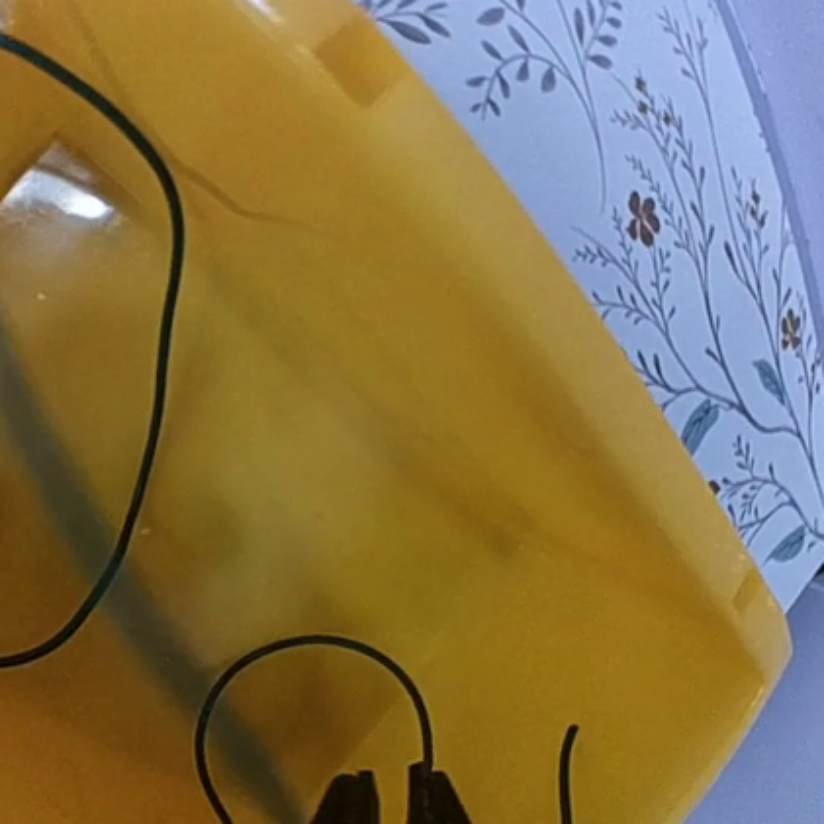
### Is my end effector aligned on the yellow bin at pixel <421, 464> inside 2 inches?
yes

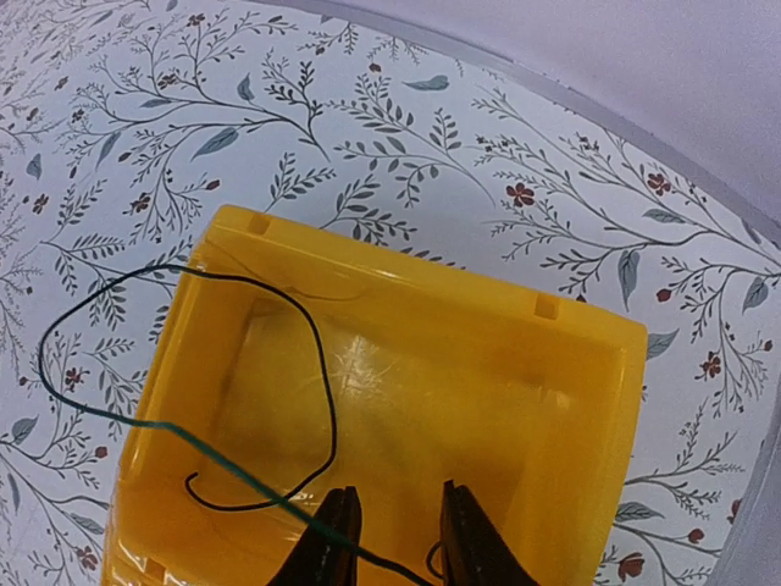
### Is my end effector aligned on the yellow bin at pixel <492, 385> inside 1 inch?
no

